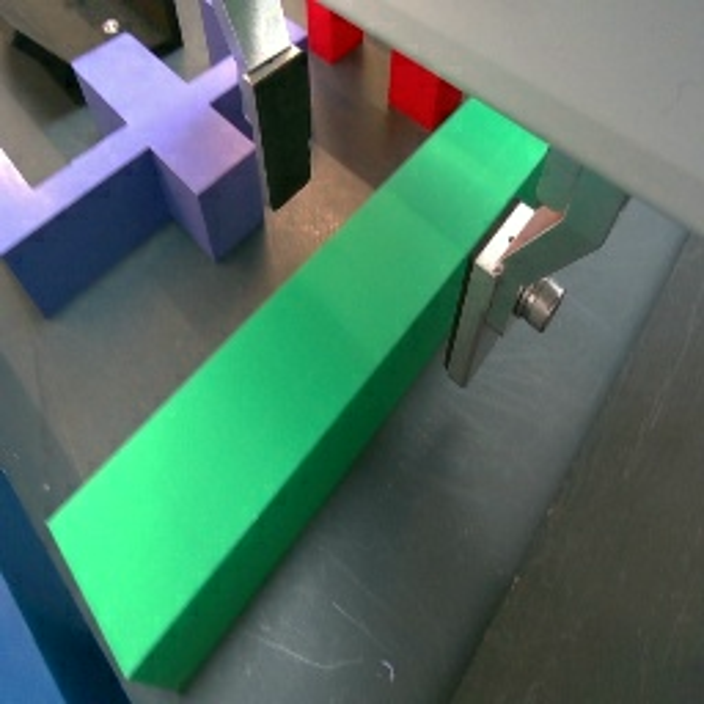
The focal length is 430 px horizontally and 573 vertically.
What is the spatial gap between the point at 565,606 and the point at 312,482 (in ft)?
0.237

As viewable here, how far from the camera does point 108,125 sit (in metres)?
0.204

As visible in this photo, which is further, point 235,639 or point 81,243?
point 81,243

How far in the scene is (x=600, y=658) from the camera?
0.326ft

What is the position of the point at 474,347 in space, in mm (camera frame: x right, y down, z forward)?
(40, -1, 130)

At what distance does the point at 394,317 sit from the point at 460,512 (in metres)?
0.055

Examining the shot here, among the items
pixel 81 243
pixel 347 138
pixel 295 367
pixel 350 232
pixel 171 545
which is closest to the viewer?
pixel 171 545

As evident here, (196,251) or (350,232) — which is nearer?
(350,232)

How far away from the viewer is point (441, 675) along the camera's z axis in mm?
123

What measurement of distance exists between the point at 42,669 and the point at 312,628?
0.067 meters

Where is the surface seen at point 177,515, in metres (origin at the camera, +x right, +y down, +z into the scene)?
(-0.041, 0.031, 0.106)

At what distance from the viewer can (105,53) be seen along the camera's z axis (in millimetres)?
204

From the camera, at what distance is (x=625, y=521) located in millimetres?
117

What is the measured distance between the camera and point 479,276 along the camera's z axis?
115 millimetres

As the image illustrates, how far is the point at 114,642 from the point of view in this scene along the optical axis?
0.094 meters

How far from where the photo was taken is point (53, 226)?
16.1 cm

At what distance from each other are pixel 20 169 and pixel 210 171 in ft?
0.396

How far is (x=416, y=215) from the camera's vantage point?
15.0 centimetres

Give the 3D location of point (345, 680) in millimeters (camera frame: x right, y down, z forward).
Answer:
(0, 71, 123)

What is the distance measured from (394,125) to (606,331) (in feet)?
0.427

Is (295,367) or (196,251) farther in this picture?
(196,251)

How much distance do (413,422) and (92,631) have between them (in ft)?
0.375

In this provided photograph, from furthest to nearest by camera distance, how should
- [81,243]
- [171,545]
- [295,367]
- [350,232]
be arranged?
[81,243] → [350,232] → [295,367] → [171,545]
